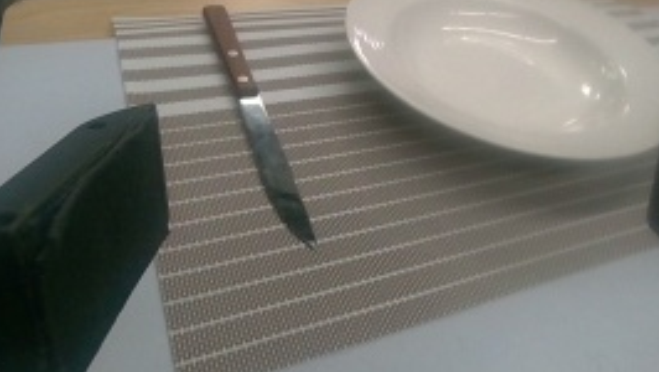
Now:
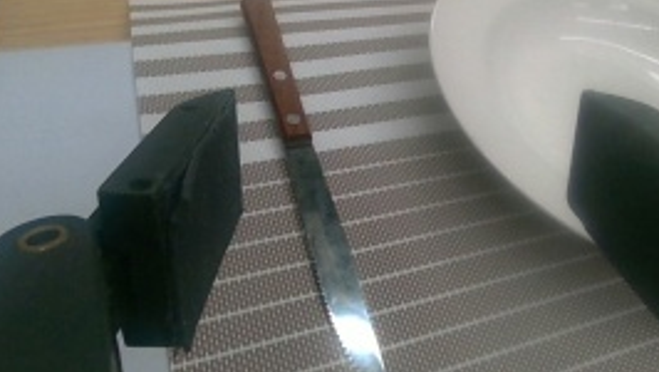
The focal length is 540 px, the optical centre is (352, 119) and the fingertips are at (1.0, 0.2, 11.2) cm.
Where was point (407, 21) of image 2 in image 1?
[337, 25]
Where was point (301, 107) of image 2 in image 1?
[250, 73]
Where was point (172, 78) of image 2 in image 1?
[148, 59]
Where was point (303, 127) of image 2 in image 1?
[252, 84]
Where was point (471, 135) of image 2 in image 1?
[384, 82]
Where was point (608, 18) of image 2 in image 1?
[482, 12]
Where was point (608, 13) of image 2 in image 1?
[483, 9]
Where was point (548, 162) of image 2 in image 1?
[445, 103]
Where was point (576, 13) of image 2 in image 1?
[459, 10]
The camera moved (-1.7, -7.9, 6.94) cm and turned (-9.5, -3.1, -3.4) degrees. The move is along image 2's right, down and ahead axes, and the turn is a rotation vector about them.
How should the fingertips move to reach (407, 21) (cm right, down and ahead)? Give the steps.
In image 1: (337, 25)
Lens distortion: small
Without the rotation = (337, 25) rotated by (9.5, 3.1, 3.4) degrees = (375, -71)
Parallax in y = -71 - 21 = -92 px
Pixels from centre = -71 - 119 = -190 px
Depth = (focal length * move down - pixels from centre * move ahead) / parallax = (540 * (-7.9) - (-190) * 6.94) / (-92) = (-4266 - (-1318.6)) / (-92) = -2947.4 / (-92) = 32.0 cm
Right of the camera = (x - centre x) * depth / focal length = (407 - 352) * 32.0 / 540 = 3.3 cm
Down from the camera = (y - centre y) * depth / focal length = (21 - 119) * 32.0 / 540 = -5.8 cm
From the fingertips = (right, down, depth) - fingertips = (3.3, -5.8, 32.0) - (1.0, 0.2, 11.2) = (2.3, -6.0, 20.8) cm
Would the fingertips close on that exact spot? no
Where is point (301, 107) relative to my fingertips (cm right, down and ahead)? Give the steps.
In image 1: (250, 73)
Lens distortion: small
Without the rotation = (250, 73) rotated by (9.5, 3.1, 3.4) degrees = (283, -24)
Parallax in y = -24 - 107 = -131 px
Pixels from centre = -24 - 119 = -143 px
Depth = (focal length * move down - pixels from centre * move ahead) / parallax = (540 * (-7.9) - (-143) * 6.94) / (-131) = (-4266 - (-992.42)) / (-131) = -3273.58 / (-131) = 25.0 cm
Right of the camera = (x - centre x) * depth / focal length = (301 - 352) * 25.0 / 540 = -2.4 cm
Down from the camera = (y - centre y) * depth / focal length = (107 - 119) * 25.0 / 540 = -0.6 cm
From the fingertips = (right, down, depth) - fingertips = (-2.4, -0.6, 25.0) - (1.0, 0.2, 11.2) = (-3.4, -0.8, 13.8) cm
Would the fingertips close on that exact spot? no
